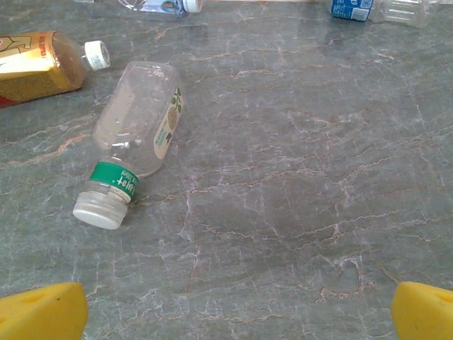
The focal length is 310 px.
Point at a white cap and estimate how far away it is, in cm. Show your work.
Position in the image: (96, 49)
Opposite edges: (93, 41), (100, 68)
Size in the image = √((100 - 93)² + (68 - 41)²) = 28 px
Real size ≈ 3.0 cm
Distance = focal length × real size / size in the image = 310 × 3.0 / 28 = 33.2 cm
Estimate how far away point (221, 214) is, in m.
0.283
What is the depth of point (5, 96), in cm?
34.4
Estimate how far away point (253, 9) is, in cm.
43.5
